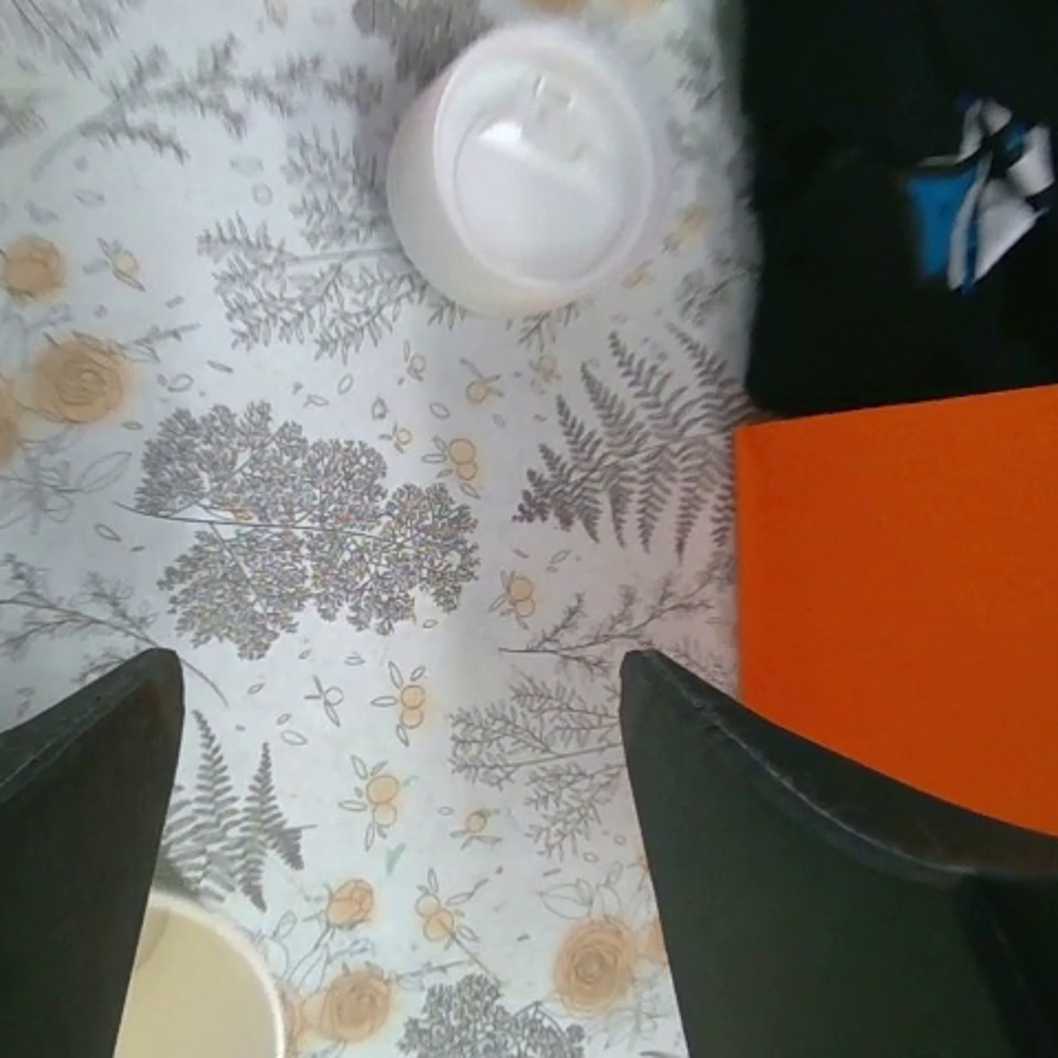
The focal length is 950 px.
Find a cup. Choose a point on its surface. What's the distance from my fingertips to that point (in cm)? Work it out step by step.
Where the fingertips would meet: pixel (405, 658), depth: about 14.9 cm
Cup: pixel (527, 155), depth: about 32.8 cm
Ahead = object depth - fingertip depth = 32.8 - 14.9 = 17.9 cm
Right of the fingertips: about 4.0 cm
Down from the fingertips: about -15.2 cm
Straight-line distance = sqrt(ahead^2 + right^2 + down^2) = sqrt(17.9^2 + 4.0^2 + (-15.2)^2) = 23.8 cm
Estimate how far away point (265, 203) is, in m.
0.338
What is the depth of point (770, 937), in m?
0.089
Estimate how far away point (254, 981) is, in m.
0.232
